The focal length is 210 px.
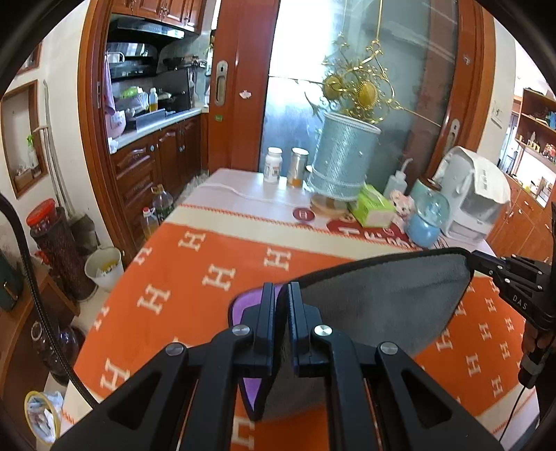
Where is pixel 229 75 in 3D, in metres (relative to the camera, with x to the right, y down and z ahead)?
(-0.148, -0.505, 0.525)

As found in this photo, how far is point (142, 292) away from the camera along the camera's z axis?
29.4 cm

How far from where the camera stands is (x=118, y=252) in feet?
3.432

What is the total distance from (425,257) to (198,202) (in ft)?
1.631

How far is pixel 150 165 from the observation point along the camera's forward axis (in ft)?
4.145

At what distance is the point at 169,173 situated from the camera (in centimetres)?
153.1

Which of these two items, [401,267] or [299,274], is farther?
[299,274]

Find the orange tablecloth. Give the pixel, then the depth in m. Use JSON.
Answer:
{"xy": [195, 278], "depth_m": 0.338}

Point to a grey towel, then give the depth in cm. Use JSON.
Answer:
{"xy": [382, 302], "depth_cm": 13.6}

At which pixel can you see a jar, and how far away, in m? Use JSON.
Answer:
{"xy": [299, 167], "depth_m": 0.598}

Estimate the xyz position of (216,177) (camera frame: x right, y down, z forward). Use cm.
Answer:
(-18.7, -17.8, 62.8)

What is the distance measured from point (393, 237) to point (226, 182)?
1.632 ft

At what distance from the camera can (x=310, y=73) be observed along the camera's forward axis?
50.8cm

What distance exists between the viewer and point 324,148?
0.441 meters

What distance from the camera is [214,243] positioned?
41.0cm

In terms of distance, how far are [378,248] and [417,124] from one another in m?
0.472

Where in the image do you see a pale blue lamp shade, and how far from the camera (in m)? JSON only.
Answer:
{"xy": [342, 156], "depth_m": 0.426}

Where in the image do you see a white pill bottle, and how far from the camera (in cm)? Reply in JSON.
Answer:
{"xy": [273, 165], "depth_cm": 61.0}

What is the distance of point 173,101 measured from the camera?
1.446 metres

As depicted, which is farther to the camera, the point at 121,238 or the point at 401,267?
the point at 121,238

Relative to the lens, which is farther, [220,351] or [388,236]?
[388,236]

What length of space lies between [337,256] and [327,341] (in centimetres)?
37.2
